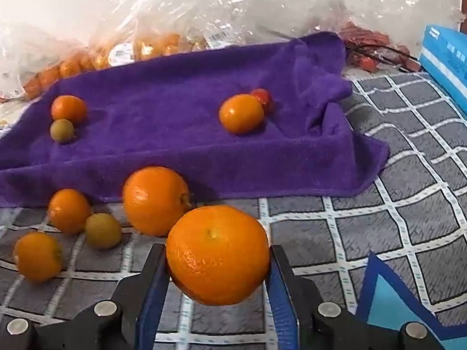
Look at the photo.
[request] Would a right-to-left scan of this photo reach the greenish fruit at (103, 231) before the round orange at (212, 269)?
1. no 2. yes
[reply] 1
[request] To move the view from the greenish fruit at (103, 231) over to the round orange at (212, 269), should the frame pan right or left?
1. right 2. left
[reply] 1
